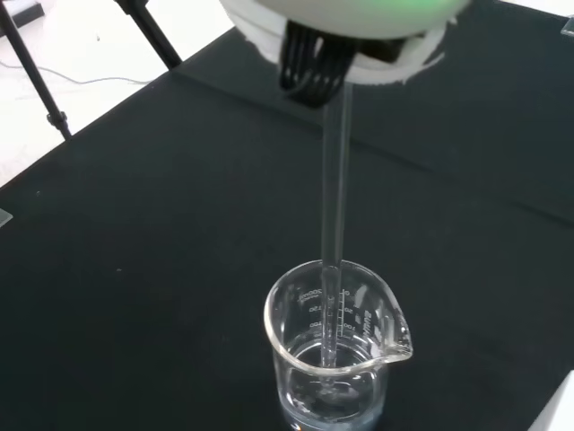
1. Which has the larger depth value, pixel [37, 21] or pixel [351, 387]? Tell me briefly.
Pixel [37, 21] sits farther back.
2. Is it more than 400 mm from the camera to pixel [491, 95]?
yep
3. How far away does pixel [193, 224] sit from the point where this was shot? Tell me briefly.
Maybe 451 mm.
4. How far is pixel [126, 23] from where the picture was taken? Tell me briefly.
Roughly 2211 mm from the viewpoint.
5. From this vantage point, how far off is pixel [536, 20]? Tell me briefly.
667 mm, roughly.
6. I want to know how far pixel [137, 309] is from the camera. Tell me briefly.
Pixel [137, 309] sits about 396 mm away.
